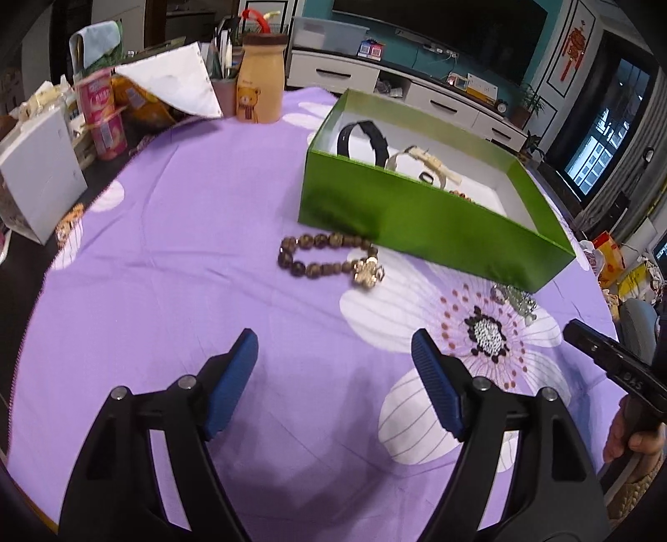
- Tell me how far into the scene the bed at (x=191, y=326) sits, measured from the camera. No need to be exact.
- This image doesn't seem to have a bed in it.
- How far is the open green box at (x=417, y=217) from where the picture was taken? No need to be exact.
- As far as I can tell, the open green box at (x=417, y=217) is 19 cm from the camera.
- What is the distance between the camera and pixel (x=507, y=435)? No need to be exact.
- The distance from the camera to pixel (x=507, y=435) is 13 cm.
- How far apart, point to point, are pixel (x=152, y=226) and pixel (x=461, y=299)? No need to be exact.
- The direct distance between pixel (x=152, y=226) and pixel (x=461, y=299) works out to 28 cm.
